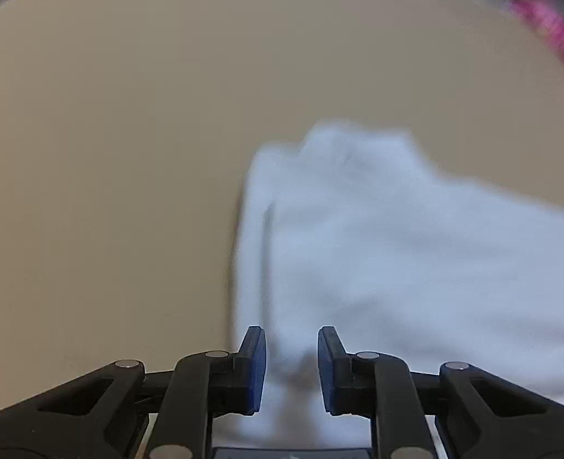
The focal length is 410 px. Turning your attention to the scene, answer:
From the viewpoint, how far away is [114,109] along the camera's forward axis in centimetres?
30.0

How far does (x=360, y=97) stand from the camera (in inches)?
15.52

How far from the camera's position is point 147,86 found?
33.0cm

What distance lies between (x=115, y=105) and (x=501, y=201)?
336 millimetres

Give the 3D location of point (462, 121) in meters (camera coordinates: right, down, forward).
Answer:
(0.202, -0.123, 0.419)

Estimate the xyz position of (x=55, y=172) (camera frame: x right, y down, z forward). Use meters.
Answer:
(-0.153, -0.038, 0.244)

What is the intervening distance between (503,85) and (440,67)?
0.13 meters

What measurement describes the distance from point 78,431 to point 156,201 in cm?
19.8

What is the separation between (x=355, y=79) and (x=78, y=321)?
1.184 ft

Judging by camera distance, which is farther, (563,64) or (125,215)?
(563,64)

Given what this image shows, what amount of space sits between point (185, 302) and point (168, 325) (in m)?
0.02

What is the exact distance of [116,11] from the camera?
0.43 m

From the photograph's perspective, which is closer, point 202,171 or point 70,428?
point 70,428

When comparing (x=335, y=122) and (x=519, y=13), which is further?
(x=519, y=13)

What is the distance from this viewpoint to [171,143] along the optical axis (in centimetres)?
28.6

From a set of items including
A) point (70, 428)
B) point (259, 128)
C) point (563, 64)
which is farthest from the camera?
point (563, 64)

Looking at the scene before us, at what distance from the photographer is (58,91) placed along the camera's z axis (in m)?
0.30

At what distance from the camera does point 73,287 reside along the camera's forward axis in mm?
196

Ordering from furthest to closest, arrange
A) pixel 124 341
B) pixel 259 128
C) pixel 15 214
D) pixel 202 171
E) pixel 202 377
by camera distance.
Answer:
pixel 259 128 → pixel 202 171 → pixel 15 214 → pixel 124 341 → pixel 202 377

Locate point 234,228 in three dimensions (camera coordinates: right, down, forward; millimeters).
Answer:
(-29, -1, 246)

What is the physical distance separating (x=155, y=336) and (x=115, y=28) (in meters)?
0.37

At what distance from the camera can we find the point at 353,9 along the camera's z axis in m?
0.60

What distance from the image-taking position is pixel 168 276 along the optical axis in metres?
0.21
